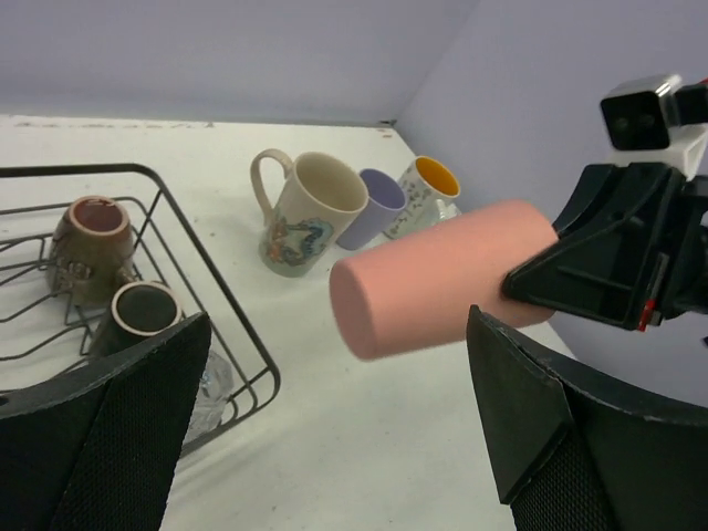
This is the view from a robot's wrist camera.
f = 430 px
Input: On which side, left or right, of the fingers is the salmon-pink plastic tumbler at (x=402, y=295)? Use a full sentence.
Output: To reach the salmon-pink plastic tumbler at (x=402, y=295), the hand has to go right.
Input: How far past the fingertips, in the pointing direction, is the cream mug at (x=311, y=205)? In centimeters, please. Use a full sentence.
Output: The gripper's remaining advance to be level with the cream mug at (x=311, y=205) is 27.2 cm.
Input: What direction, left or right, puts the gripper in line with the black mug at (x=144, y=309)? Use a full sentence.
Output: Relative to the gripper, the black mug at (x=144, y=309) is on the left.
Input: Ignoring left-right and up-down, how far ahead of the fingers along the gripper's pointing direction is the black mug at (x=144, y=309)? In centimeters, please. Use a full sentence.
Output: The gripper's remaining advance to be level with the black mug at (x=144, y=309) is 11.4 cm.
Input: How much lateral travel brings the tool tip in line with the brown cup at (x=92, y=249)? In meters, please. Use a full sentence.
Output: Laterally, the brown cup at (x=92, y=249) lies away from the gripper tips by 0.202 m left.
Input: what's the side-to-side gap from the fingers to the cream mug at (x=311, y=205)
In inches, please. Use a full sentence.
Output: I need to move sideways to line up with the cream mug at (x=311, y=205), and the move is 1.7 in left.
